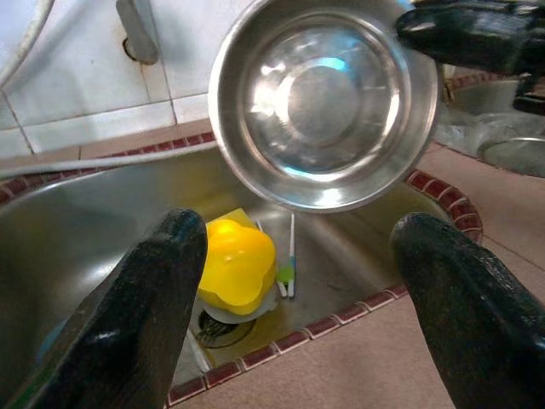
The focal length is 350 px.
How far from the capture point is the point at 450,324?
0.239 feet

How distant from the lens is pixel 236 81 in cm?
21.5

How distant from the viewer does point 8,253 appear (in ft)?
1.15

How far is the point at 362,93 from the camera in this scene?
0.745 ft

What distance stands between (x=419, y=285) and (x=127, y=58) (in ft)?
1.58

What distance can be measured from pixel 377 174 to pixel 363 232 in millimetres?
214

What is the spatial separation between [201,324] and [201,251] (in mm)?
339

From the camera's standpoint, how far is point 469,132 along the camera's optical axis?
2.139 ft

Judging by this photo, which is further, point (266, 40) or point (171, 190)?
point (171, 190)

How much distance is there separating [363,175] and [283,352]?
0.12 meters

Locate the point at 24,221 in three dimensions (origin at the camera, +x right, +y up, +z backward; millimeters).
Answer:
(-277, -21, -372)

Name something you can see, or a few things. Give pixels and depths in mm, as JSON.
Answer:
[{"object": "bowl", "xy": [324, 98], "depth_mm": 229}]

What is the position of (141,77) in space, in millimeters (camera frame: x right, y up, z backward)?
(-185, 171, -469)

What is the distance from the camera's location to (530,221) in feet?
0.88

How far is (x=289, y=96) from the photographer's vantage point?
0.23 meters

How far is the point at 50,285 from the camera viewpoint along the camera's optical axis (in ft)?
1.29

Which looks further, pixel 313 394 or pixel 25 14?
pixel 25 14

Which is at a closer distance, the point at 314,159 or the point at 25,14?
the point at 314,159
